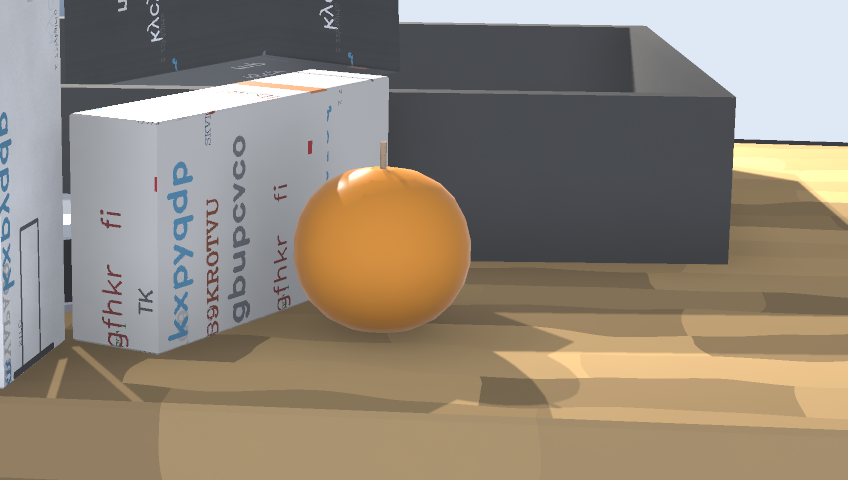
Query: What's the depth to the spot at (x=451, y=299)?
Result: About 79.1 centimetres.
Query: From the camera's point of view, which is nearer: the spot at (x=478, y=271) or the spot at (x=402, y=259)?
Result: The spot at (x=402, y=259).
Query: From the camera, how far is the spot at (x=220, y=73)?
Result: About 105.2 centimetres.
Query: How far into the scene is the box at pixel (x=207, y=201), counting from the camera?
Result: About 77.7 centimetres.
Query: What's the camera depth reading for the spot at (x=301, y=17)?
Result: About 101.5 centimetres.
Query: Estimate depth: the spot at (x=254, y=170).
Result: About 80.2 centimetres.
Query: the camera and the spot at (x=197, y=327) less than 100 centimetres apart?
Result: Yes.
